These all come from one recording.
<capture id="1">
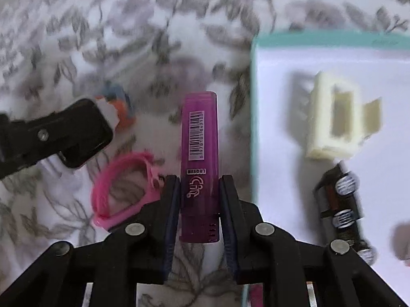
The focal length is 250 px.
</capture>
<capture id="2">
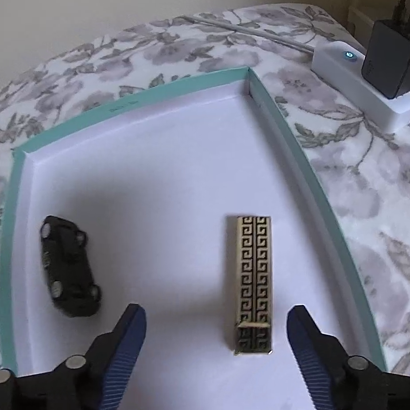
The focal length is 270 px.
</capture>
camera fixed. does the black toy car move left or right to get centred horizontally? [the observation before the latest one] left
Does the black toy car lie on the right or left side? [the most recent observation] left
